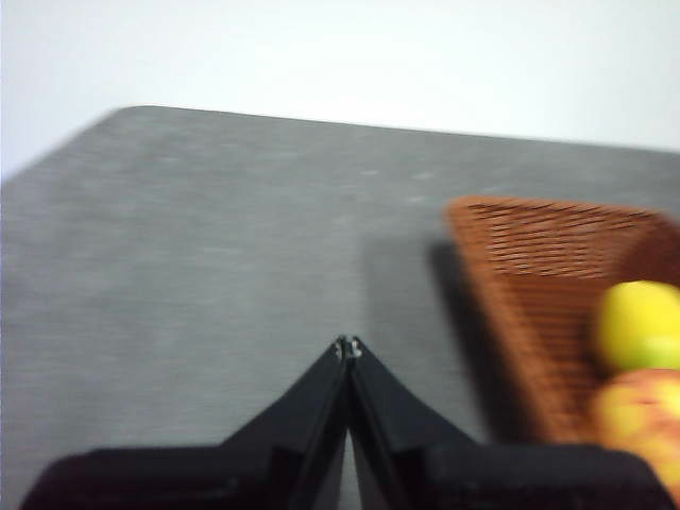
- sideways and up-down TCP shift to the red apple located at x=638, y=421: 11.8 centimetres to the right; 6.0 centimetres down.
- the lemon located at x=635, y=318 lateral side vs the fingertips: Right.
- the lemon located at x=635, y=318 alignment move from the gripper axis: 16.4 centimetres to the right; 5.9 centimetres down.
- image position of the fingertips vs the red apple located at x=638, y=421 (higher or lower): Higher.
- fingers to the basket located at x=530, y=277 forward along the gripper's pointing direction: 24.7 centimetres.
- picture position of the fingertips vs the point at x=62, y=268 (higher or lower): Lower.
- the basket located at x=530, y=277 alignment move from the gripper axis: 14.8 centimetres to the right; 8.3 centimetres down.
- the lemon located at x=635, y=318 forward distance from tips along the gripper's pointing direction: 13.2 centimetres.
